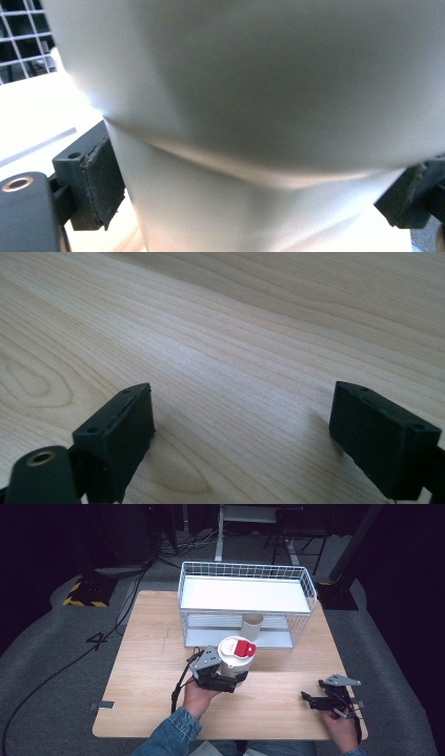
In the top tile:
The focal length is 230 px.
Q1. i need the depth for the spot at (53, 144)
In millimetres, please. Roughly is fine. Answer in a sentence.
A1. Relative to the camera, the spot at (53, 144) sits at a depth of 260 mm.

Q2. Say the depth of the spot at (20, 91). In millimetres, please. Roughly is fine. Answer in a sentence.
A2. The picture puts the spot at (20, 91) at a depth of 338 mm.

Q3. Judging from the image, how far is the spot at (45, 124) from the spot at (20, 91) (millimetres)? Roughly is fine. Answer in a sentence.
A3. The distance from the spot at (45, 124) to the spot at (20, 91) is 107 mm.

Q4. I'm trying to tell which is farther from the camera, the spot at (49, 83) or the spot at (53, 146). Answer in a sentence.
A4. Measured from the camera, the farther of the spot at (49, 83) and the spot at (53, 146) is the spot at (49, 83).

Q5. Let me know the depth of the spot at (46, 129). In millimetres, please. Roughly is fine. Answer in a sentence.
A5. From the look of it, the spot at (46, 129) is 277 mm from the camera.

Q6. From the camera, how far is the spot at (45, 124) (millimetres)? Roughly is fine. Answer in a sentence.
A6. The picture puts the spot at (45, 124) at a depth of 285 mm.

Q7. Give me the depth of the spot at (44, 126). In millimetres, please. Roughly is fine. Answer in a sentence.
A7. From the viewpoint of this photo, the spot at (44, 126) is 281 mm away.

